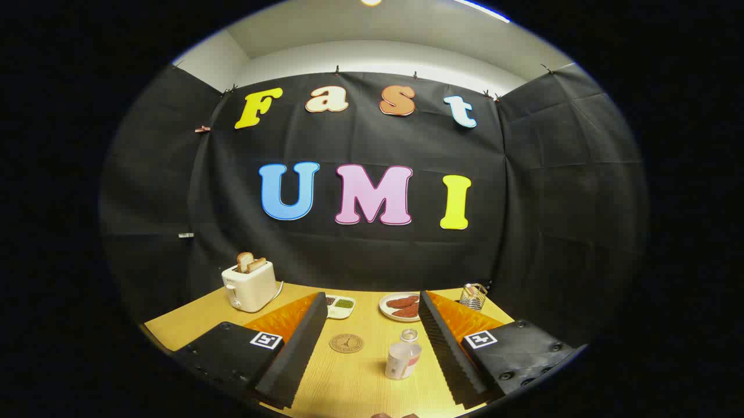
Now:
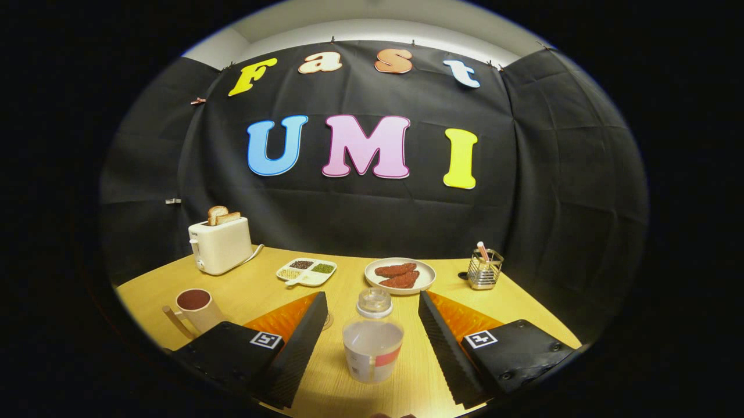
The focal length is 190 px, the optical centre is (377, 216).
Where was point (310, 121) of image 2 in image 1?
[321, 168]
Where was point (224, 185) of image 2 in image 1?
[239, 225]
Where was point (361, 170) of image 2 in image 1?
[370, 219]
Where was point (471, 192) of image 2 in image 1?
[464, 232]
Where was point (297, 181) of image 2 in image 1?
[311, 225]
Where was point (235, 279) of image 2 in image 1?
hidden
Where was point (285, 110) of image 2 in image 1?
[295, 154]
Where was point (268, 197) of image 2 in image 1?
[284, 239]
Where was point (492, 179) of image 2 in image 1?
[482, 218]
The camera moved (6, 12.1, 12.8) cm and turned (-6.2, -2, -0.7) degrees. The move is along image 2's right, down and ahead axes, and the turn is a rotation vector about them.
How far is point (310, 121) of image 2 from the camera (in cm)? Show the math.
In image 1: (321, 168)
Lens distortion: too large to triangulate
Depth ≈ 68.5 cm
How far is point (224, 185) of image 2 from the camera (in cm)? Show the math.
In image 1: (239, 225)
Lens distortion: too large to triangulate
Depth ≈ 70.4 cm
